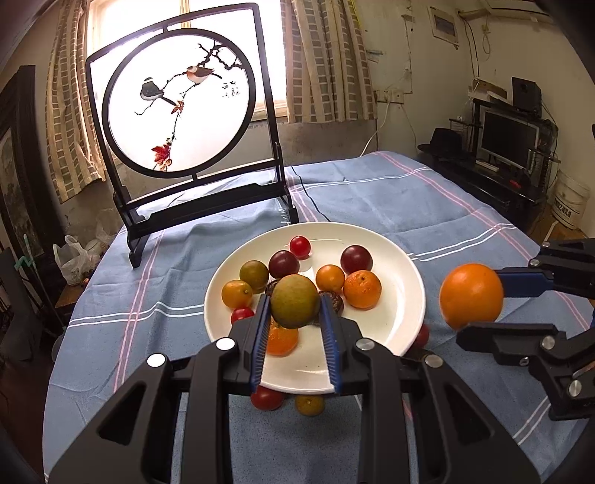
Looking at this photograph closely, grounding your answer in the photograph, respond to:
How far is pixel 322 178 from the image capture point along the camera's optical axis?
58.8 cm

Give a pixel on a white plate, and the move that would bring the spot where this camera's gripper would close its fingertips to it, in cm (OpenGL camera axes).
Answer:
(405, 298), offset (13.0, -2.7, -10.7)

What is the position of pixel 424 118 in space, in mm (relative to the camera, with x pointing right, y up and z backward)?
(804, 778, -1091)

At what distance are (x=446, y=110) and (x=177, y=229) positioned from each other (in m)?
1.61

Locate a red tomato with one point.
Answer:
(267,397)

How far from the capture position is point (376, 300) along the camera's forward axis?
0.778 ft

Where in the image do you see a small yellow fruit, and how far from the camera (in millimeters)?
(309,405), 157 millimeters

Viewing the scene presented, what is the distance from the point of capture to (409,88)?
981 mm

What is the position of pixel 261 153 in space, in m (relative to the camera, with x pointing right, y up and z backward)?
(-0.163, 0.458, -1.076)

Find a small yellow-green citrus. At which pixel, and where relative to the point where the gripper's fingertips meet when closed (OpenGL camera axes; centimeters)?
(295, 301), offset (0.1, 0.8, 2.3)

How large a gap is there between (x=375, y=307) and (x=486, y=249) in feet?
0.83

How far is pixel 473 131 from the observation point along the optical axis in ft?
3.33

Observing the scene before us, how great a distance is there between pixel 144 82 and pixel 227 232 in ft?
1.13

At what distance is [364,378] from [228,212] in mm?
480

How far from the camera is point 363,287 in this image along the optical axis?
0.23 meters

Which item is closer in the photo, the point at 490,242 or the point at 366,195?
the point at 490,242

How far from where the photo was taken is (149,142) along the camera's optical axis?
330mm

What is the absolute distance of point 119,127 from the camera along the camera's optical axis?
11.25 inches

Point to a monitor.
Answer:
(510, 137)

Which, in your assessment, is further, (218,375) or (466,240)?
(466,240)

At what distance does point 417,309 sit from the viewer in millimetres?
207

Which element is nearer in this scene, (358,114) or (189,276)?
(189,276)
